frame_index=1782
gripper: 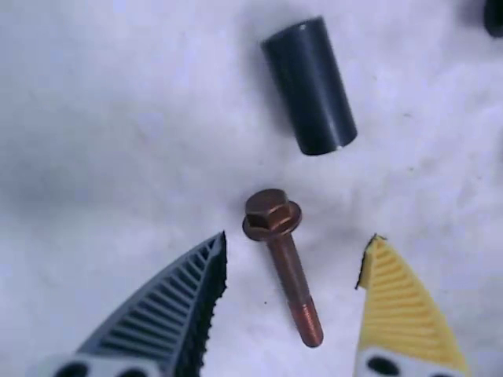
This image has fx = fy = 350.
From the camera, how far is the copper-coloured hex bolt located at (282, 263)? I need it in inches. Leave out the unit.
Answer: 5.0
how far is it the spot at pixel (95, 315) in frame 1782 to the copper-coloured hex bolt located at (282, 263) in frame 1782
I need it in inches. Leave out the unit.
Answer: 3.4
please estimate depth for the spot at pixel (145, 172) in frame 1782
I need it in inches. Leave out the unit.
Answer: 4.9
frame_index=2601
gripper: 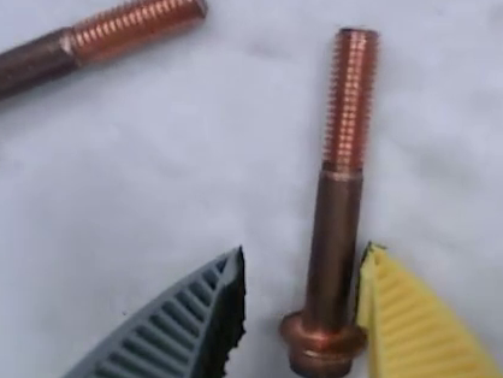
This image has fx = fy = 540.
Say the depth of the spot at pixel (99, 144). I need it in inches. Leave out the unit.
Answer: 5.1
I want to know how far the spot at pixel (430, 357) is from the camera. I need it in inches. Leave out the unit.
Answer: 3.7
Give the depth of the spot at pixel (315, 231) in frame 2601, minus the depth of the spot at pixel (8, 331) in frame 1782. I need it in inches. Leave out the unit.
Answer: -1.5
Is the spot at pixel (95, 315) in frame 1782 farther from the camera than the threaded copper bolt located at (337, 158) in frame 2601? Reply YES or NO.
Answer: YES
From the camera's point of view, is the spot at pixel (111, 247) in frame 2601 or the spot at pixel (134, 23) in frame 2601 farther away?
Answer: spot at pixel (111, 247) in frame 2601
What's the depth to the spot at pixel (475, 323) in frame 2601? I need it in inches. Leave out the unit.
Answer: 4.9
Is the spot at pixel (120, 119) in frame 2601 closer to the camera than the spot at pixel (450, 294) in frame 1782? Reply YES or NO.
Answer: YES
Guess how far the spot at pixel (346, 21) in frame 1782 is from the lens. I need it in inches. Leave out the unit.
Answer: 4.1
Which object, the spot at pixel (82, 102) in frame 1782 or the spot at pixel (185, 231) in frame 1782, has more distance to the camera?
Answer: spot at pixel (185, 231) in frame 1782
